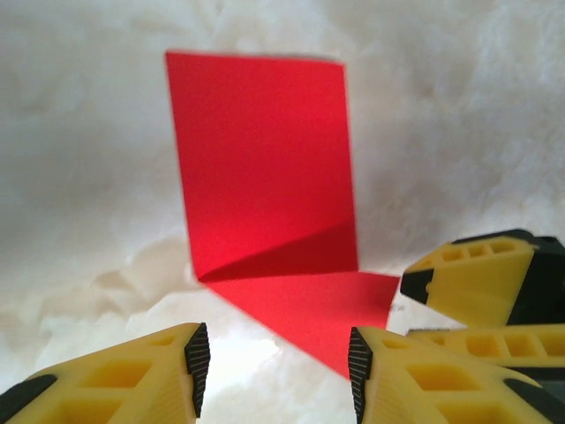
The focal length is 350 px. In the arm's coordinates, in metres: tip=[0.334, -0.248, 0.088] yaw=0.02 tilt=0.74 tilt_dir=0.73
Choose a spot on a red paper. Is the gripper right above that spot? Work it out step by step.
Red paper: at (261, 130)
Going straight down, the gripper lands at: (185, 291)
Error right in the picture ≈ 0.038 m
Error up in the picture ≈ 0.076 m
Picture right, in the arm's axes = (cos(yaw), sin(yaw)) = (cos(0.02), sin(0.02)) = (1.000, 0.020)
Picture up, in the arm's axes = (-sin(yaw), cos(yaw)) = (-0.020, 1.000)
Move = error right · picture right + error up · picture up = 0.038 · (1.000, 0.020) + 0.076 · (-0.020, 1.000) = (0.036, 0.077) m
Target = tip + move = (0.334, -0.248) + (0.036, 0.077) = (0.370, -0.171) m
Distance to move = √(0.036² + 0.077²) = 0.085 m
Lined up (within 0.02 m)? 0.085 ≥ 0.02, so no
